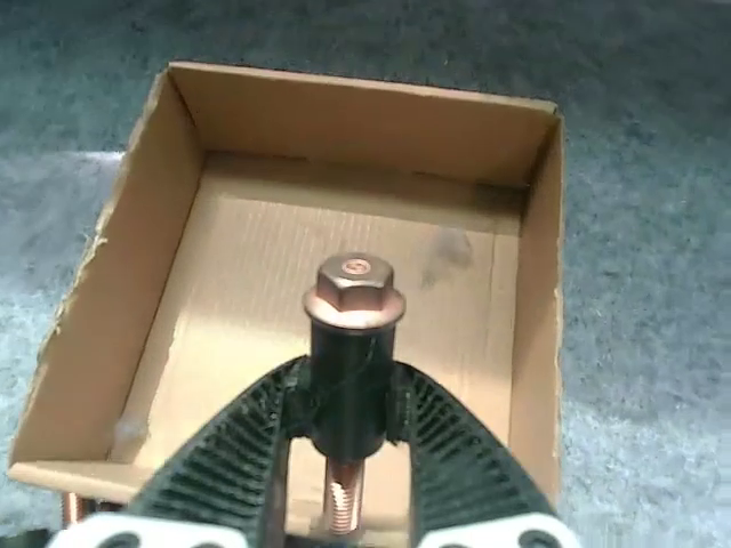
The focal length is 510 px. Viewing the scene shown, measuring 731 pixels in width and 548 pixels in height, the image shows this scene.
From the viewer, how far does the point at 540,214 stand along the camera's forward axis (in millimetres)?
201

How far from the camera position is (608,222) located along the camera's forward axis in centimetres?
22.9

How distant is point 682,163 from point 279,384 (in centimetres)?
22.1

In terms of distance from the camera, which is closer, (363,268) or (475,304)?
(363,268)

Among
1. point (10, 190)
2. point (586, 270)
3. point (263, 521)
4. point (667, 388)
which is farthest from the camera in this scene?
point (10, 190)

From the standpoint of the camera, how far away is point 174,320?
0.700 feet

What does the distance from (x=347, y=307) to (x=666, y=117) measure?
22.2 centimetres

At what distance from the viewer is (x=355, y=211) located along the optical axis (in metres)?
0.23

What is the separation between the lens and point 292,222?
0.23 m

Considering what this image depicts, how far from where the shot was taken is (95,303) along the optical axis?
0.18 m

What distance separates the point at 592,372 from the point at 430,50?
0.18 m

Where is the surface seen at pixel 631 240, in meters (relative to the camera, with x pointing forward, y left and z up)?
(0.225, -0.110, 0.015)

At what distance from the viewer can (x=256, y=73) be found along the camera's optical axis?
0.20m

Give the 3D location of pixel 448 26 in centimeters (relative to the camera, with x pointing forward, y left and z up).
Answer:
(27.6, -3.7, 13.2)

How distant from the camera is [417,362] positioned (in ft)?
0.67

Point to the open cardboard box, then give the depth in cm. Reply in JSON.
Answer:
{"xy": [240, 150], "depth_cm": 24.0}

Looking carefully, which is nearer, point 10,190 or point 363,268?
point 363,268

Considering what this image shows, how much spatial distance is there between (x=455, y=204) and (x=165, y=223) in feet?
0.41
